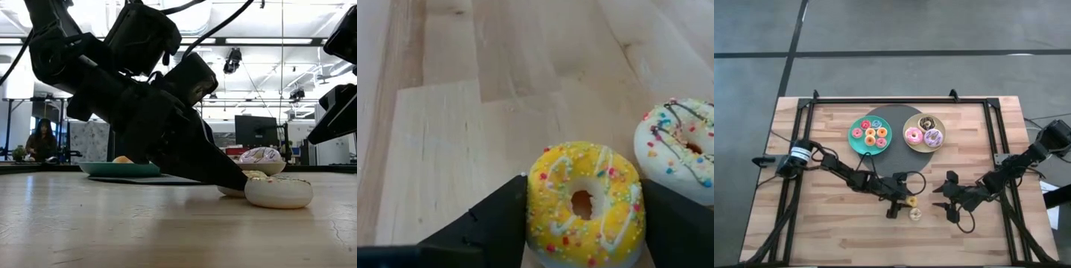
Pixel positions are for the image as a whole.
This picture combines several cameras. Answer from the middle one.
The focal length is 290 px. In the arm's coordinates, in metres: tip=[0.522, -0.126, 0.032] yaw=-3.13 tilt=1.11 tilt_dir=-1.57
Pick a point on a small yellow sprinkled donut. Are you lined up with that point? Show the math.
Small yellow sprinkled donut: at (585, 210)
Going straight down, the gripper lands at: (587, 189)
Offset right in the image ≈ -0.001 m
Offset up in the image ≈ -0.009 m
Image right, in the arm's axes = (cos(yaw), sin(yaw)) = (cos(-3.13), sin(-3.13)) = (-1.000, -0.012)
Image up, in the arm's axes = (-sin(yaw), cos(yaw)) = (0.012, -1.000)
Move = offset right × image right + offset up × image up = -0.001 × (-1.000, -0.012) + (-0.009) × (0.012, -1.000) = (0.001, 0.009) m
Target = tip + move = (0.522, -0.126) + (0.001, 0.009) = (0.523, -0.117) m
Length of the move = √(0.001² + 0.009²) = 0.009 m
Lined up (within 0.02 m)? 0.009 < 0.02, so yes
